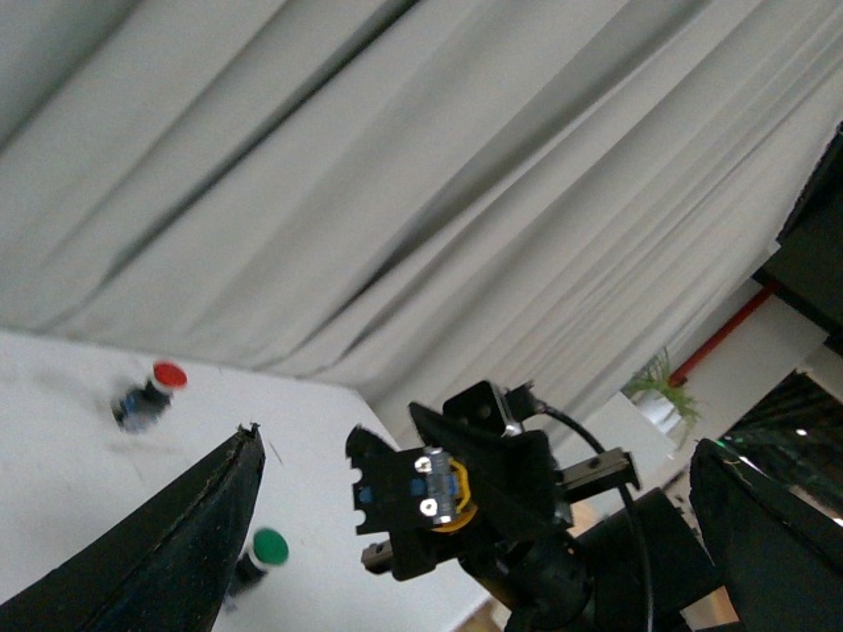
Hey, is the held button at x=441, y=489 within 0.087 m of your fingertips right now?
Nope.

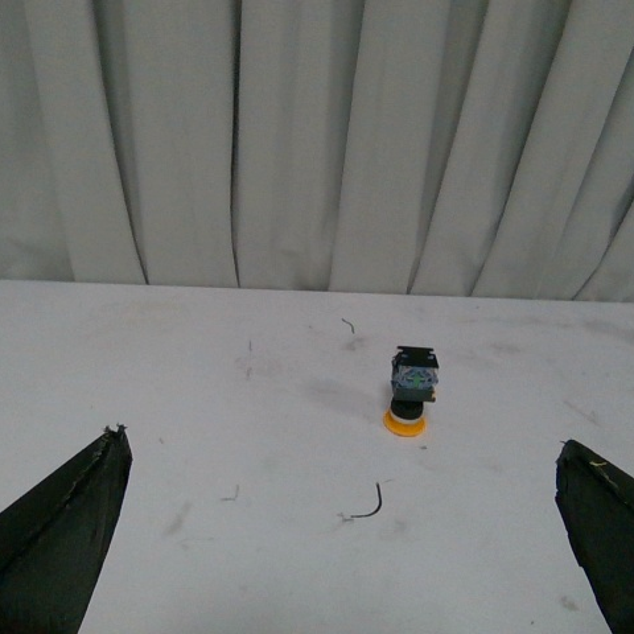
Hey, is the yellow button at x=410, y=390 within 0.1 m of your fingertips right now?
Nope.

